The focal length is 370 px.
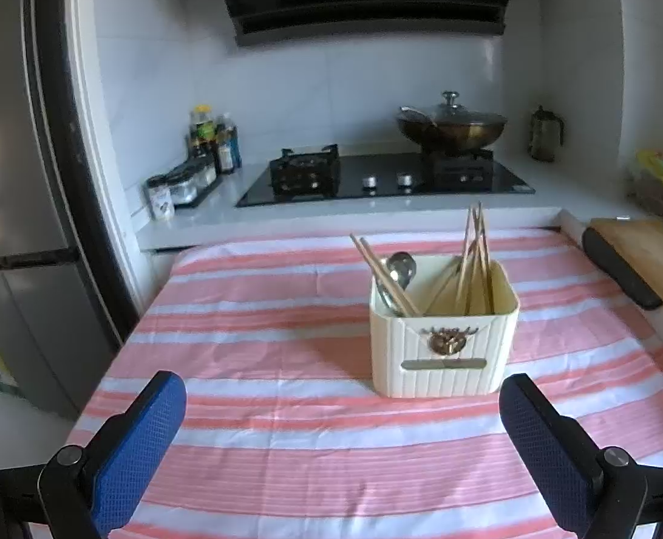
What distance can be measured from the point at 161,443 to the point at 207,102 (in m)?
1.357

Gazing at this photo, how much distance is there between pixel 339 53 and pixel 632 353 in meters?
1.192

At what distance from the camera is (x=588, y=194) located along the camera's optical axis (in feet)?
2.673

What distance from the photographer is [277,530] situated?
292 mm

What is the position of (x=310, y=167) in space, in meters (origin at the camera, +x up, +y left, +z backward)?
(0.281, 0.058, -1.008)

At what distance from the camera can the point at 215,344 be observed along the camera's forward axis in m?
0.542

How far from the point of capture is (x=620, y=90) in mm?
670

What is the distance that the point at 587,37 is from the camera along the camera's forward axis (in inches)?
29.18

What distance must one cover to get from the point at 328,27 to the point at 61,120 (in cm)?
82.6

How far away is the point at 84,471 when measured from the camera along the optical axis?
0.062m

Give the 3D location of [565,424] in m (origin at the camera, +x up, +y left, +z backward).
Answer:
(-0.039, -0.059, -0.075)

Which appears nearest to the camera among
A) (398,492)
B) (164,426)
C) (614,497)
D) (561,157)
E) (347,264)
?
(614,497)

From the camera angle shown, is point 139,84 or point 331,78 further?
point 331,78

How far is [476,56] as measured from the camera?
1.084 metres

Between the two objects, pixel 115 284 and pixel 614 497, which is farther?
pixel 115 284

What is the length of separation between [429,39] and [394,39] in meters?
0.120

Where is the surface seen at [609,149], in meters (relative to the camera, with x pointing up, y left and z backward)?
(0.331, -0.761, -0.783)

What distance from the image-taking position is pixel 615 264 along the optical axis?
53.4 centimetres

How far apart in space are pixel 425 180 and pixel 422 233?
24.1 cm

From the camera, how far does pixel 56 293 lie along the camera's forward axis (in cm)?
89.1

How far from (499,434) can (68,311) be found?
112.9 cm

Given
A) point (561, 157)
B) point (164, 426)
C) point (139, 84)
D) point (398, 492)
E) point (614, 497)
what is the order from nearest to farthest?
point (614, 497) → point (164, 426) → point (398, 492) → point (139, 84) → point (561, 157)
